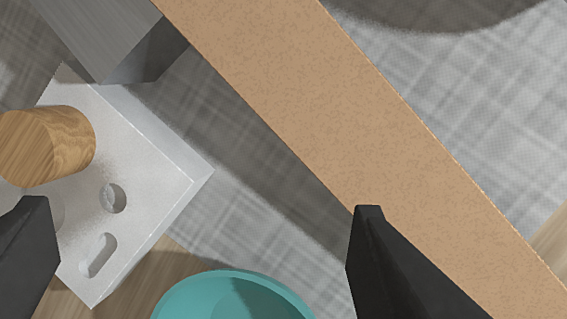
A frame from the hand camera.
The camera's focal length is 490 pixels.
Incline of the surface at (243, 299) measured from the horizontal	0°
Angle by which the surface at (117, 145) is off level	0°
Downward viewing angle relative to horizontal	74°
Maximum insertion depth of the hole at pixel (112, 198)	0.6 centimetres
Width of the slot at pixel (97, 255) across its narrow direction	1.0 centimetres
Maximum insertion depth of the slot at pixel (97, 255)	0.6 centimetres
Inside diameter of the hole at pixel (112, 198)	1.5 centimetres
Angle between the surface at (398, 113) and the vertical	77°
